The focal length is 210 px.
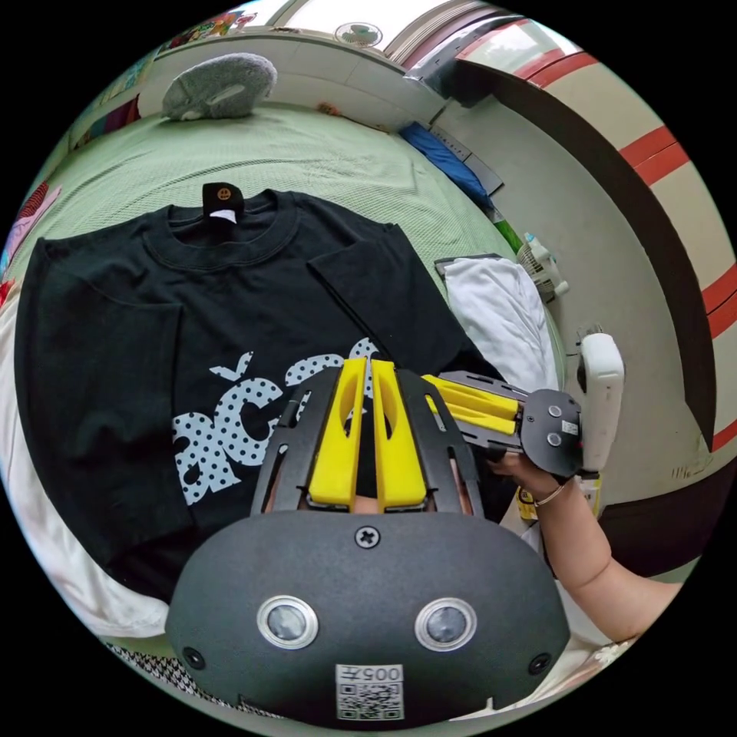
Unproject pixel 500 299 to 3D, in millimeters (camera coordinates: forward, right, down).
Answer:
(400, 276, -162)

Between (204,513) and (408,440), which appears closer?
(408,440)

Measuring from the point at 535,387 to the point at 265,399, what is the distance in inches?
20.13

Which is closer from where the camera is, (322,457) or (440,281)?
(322,457)

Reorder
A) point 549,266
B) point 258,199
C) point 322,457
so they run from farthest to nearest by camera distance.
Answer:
1. point 549,266
2. point 258,199
3. point 322,457

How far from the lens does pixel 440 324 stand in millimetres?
381

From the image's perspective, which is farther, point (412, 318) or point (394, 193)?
point (394, 193)

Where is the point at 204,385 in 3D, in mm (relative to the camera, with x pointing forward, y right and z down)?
(197, -188, 13)

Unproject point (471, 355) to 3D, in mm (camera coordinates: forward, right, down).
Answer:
(374, 183, -35)

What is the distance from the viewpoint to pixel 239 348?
0.738ft

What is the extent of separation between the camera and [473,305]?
401mm

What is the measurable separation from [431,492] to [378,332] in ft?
0.936

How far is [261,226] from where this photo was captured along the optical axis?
0.268 meters

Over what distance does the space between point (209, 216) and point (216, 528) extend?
41.1 cm

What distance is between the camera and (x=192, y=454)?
0.173m

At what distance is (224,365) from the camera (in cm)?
21.3

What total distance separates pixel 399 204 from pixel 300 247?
38.7 centimetres

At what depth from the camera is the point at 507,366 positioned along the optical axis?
375 millimetres

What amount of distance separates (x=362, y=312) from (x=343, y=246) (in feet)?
0.467

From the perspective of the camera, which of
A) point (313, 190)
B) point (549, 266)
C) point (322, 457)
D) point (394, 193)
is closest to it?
point (322, 457)

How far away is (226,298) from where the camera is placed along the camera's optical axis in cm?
22.8

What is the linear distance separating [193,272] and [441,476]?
340 mm

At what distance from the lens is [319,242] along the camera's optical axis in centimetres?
32.3
